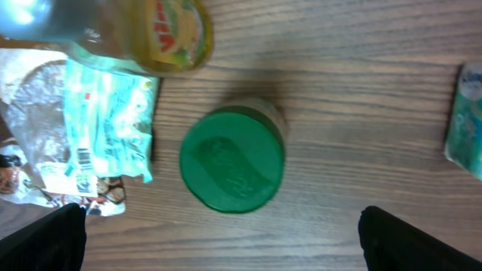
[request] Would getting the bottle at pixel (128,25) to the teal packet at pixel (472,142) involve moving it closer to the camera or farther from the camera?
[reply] farther
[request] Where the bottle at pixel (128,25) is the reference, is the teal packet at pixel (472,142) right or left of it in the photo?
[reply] right
